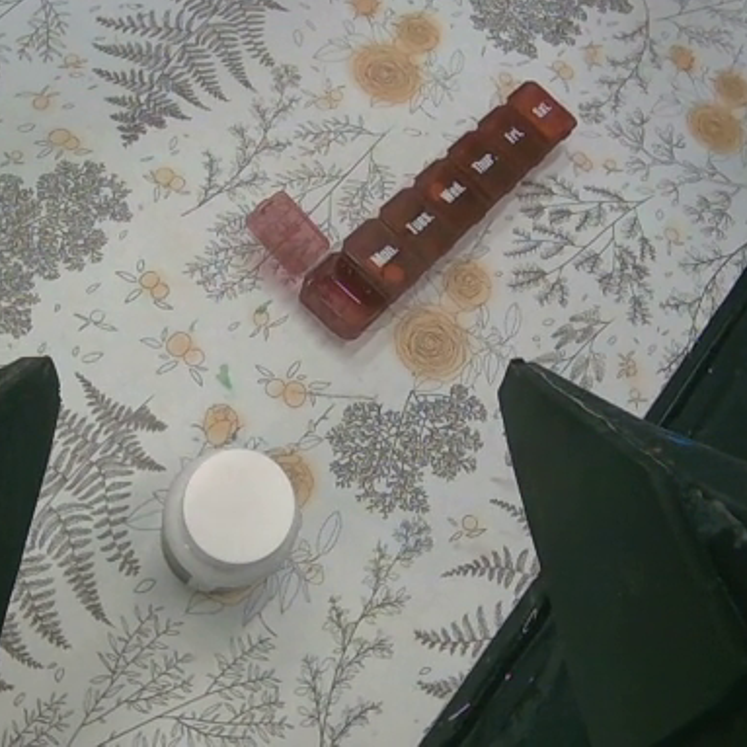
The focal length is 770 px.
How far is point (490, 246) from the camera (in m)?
0.423
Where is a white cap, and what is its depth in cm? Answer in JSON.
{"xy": [238, 508], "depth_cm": 25.9}
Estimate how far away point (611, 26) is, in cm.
51.3
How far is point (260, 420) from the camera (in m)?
0.362
